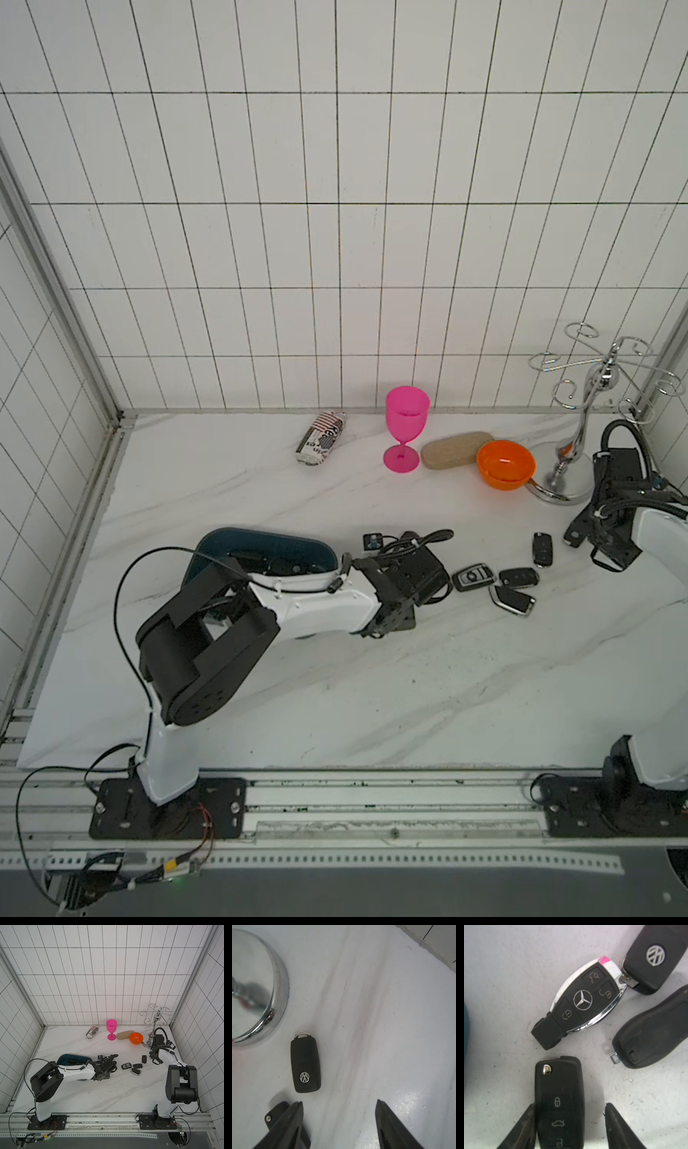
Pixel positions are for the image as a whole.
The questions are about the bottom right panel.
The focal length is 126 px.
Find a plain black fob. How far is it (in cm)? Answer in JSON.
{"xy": [665, 1025], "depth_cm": 8.0}
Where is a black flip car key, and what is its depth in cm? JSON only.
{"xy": [559, 1099], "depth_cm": 8.3}
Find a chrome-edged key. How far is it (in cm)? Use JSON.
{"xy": [586, 1002], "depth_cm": 8.2}
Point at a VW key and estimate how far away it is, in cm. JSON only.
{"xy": [656, 958], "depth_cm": 8.2}
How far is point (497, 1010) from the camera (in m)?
0.094
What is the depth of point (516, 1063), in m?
0.096
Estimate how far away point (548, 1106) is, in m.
0.083
